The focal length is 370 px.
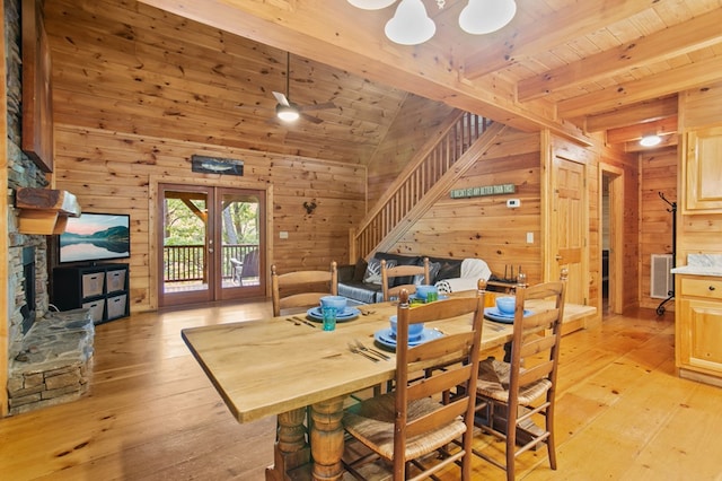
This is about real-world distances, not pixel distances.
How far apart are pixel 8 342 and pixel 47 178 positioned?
10.6 ft

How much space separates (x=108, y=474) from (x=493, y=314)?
217cm

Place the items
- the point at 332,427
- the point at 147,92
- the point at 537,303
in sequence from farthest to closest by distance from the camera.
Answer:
the point at 147,92, the point at 537,303, the point at 332,427

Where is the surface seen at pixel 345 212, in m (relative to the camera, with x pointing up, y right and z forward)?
(0.59, -0.32, 7.76)

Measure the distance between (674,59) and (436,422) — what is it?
361 cm

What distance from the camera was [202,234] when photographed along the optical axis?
20.7 ft

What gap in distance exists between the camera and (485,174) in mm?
4754

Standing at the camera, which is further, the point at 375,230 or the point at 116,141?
the point at 375,230

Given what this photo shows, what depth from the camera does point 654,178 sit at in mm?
5758

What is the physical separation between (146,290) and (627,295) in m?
7.51

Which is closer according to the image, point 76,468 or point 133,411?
point 76,468

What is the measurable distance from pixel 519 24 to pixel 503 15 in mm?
1275

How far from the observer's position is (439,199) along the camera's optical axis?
534 cm

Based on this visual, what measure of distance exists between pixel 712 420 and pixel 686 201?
6.09 ft

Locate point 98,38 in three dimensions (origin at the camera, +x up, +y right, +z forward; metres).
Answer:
(2.40, -3.12, 4.35)

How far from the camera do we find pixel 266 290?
6922 mm

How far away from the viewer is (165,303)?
232 inches

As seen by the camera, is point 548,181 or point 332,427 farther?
point 548,181

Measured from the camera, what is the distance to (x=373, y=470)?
1498 mm

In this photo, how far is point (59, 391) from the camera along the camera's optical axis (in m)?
2.65

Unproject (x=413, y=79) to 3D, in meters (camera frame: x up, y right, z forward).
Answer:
(1.23, 0.40, 2.79)

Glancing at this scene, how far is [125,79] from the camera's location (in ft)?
15.9

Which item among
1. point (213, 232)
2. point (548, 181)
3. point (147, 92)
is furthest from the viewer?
point (213, 232)
